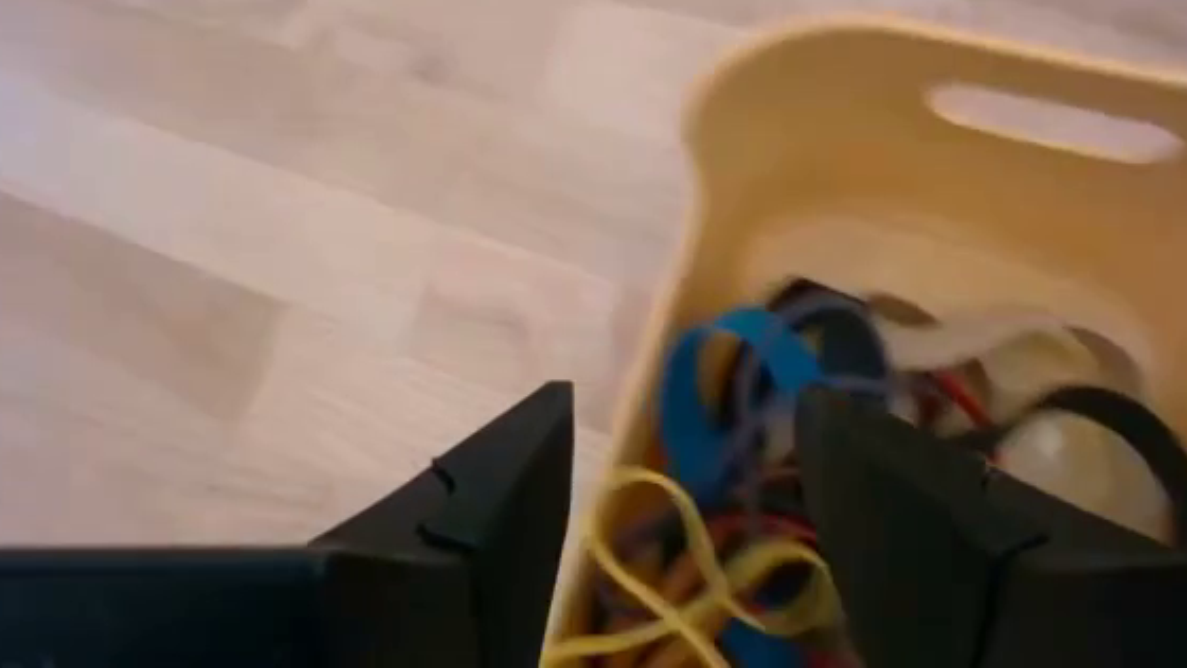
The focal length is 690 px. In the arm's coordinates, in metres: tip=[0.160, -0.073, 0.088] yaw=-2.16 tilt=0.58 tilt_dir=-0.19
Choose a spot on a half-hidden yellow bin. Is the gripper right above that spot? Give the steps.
Half-hidden yellow bin: pixel (1122, 223)
Where the gripper would land: (723, 405)
Offset right in the picture ≈ 0.093 m
Offset up in the picture ≈ 0.041 m
Picture right, in the arm's axes = (cos(yaw), sin(yaw)) = (cos(-2.16), sin(-2.16)) = (-0.556, -0.831)
Picture up, in the arm's axes = (-sin(yaw), cos(yaw)) = (0.831, -0.556)
Move = offset right × picture right + offset up × picture up = 0.093 × (-0.556, -0.831) + 0.041 × (0.831, -0.556) = (-0.018, -0.100) m
New position = tip + move = (0.160, -0.073) + (-0.018, -0.100) = (0.142, -0.173) m
Length of the move = √((-0.018)² + (-0.100)²) = 0.102 m
Lined up (within 0.02 m)? 0.102 ≥ 0.02, so no
